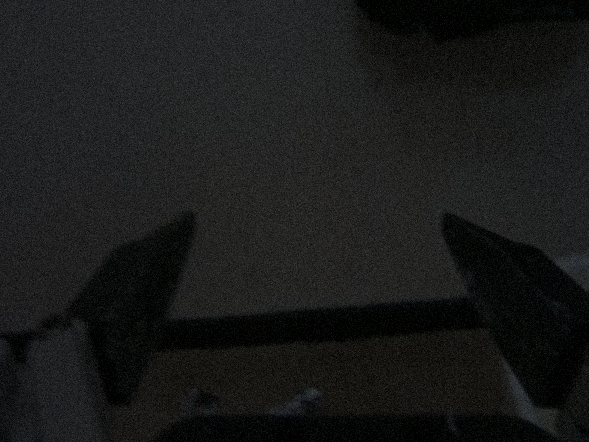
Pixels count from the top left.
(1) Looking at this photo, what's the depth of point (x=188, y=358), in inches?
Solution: Approximately 22.4 inches
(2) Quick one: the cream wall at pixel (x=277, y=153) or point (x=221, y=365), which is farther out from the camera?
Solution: Point (x=221, y=365)
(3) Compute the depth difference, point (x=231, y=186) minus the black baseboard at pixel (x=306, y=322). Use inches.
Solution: Approximately -3.9 inches
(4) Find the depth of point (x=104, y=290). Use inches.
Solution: Approximately 3.1 inches
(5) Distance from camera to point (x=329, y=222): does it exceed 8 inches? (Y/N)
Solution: Y
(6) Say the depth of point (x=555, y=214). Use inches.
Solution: Approximately 19.1 inches
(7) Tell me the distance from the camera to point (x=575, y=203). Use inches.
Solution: Approximately 18.7 inches
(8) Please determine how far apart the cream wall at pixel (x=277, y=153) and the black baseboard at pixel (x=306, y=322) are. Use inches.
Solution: Approximately 10.0 inches
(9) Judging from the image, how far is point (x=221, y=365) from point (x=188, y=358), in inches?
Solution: Approximately 2.6 inches
